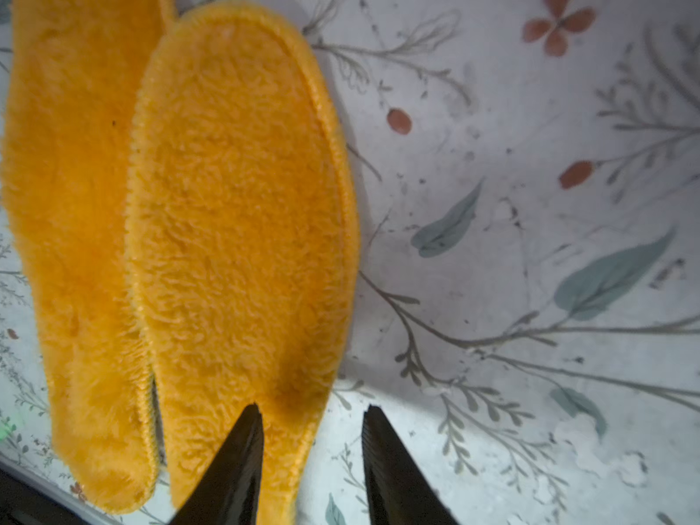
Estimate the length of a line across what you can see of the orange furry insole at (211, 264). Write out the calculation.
Real size ≈ 7.6 cm
Endpoints: (128, 264), (357, 264)
Apparent size = 357 - 128 = 229 px
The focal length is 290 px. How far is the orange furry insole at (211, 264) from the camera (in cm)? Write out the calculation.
Depth = focal length · real size / apparent size = 290 · 7.6 / 229 = 9.6 cm
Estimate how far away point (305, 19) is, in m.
0.088
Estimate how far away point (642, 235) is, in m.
0.080
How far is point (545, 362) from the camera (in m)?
0.094
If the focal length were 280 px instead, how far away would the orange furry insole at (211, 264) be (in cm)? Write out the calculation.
Depth = focal length · real size / apparent size = 280 · 7.6 / 229 = 9.3 cm
